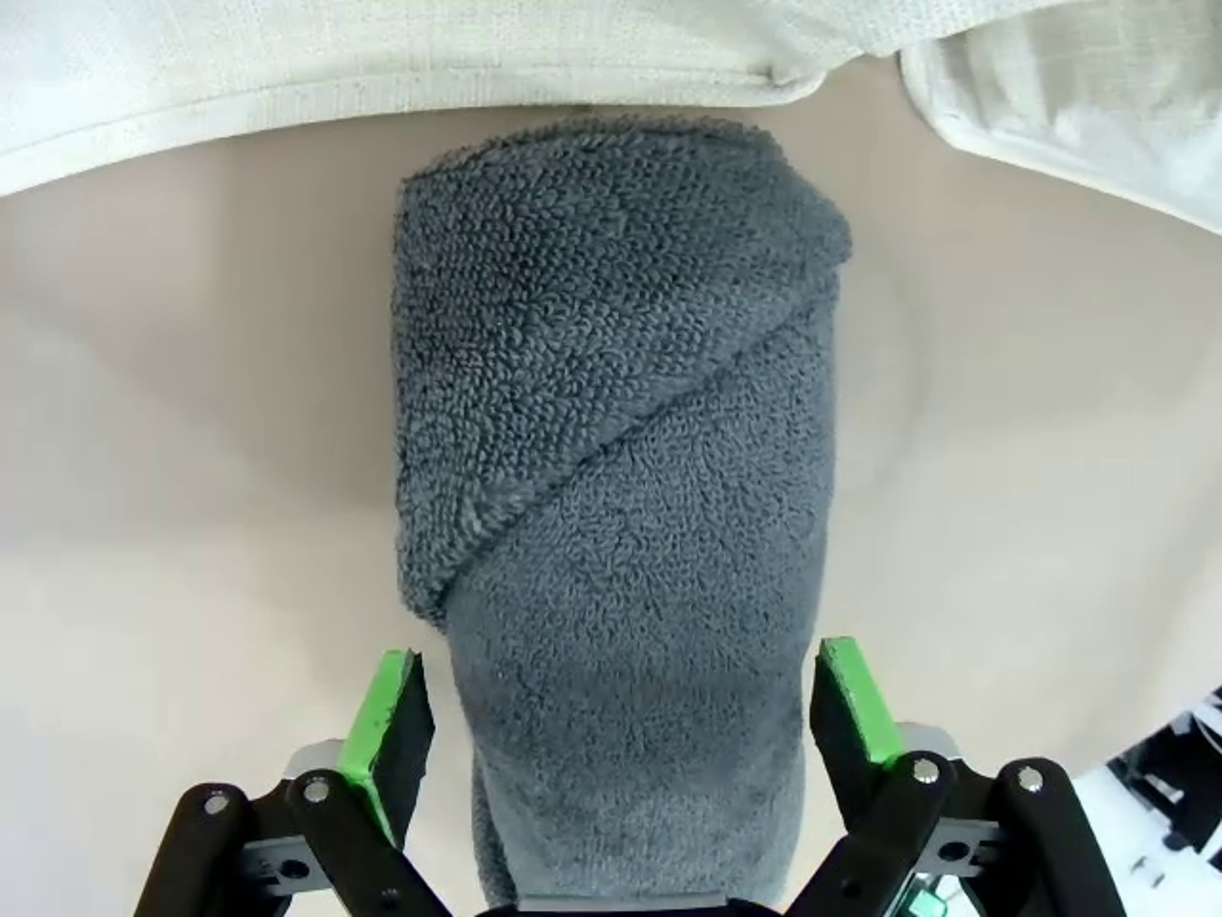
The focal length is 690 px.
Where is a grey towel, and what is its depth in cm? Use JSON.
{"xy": [611, 518], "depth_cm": 10.9}
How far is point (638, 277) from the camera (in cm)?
10.2
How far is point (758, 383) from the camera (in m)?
0.109
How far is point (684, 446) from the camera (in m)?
0.108
